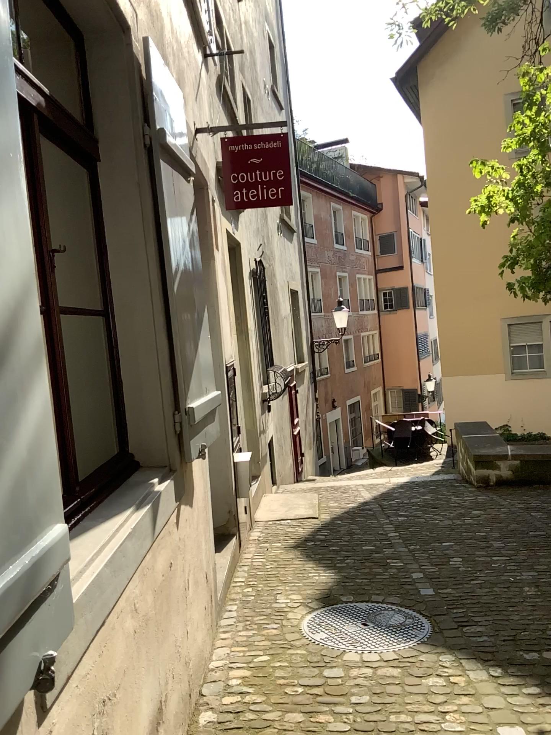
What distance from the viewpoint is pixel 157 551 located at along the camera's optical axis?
212cm

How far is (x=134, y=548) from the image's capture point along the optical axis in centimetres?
188

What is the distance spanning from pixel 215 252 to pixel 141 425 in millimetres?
2433

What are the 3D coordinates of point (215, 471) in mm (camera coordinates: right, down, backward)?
(-478, 821, -4754)

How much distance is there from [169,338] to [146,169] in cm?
70

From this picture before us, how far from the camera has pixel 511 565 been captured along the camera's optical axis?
13.7 feet

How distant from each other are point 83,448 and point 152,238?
0.90 meters

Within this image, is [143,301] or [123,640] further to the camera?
[143,301]

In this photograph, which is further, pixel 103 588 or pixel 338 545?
pixel 338 545

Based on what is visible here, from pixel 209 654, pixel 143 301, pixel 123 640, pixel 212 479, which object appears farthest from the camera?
pixel 212 479

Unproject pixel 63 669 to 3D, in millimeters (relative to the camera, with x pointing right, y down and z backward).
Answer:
(-435, 618, -1243)

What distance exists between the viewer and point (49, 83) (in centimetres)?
245

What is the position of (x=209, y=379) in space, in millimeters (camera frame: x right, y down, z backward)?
(-508, 103, -4621)

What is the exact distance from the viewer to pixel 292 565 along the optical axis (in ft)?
14.4

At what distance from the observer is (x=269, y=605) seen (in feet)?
12.0

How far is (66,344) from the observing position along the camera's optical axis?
258cm

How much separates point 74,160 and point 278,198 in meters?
1.90

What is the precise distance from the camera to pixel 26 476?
1.05m

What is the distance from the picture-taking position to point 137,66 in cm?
247

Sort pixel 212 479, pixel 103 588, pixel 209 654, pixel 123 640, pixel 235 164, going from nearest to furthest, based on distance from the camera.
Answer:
pixel 103 588 < pixel 123 640 < pixel 209 654 < pixel 235 164 < pixel 212 479

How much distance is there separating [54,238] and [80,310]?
31 centimetres

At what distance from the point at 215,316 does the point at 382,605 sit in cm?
235

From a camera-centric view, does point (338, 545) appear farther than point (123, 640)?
Yes
